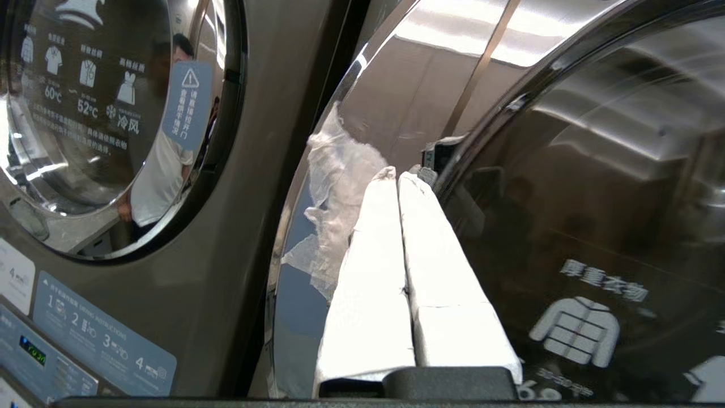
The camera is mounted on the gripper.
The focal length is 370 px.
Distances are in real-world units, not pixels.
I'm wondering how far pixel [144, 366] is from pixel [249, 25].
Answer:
around 0.448 m
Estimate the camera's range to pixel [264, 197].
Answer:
around 0.429 m
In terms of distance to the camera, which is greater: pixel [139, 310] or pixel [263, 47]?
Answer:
pixel [139, 310]
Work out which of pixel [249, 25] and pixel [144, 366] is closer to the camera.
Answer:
pixel [249, 25]
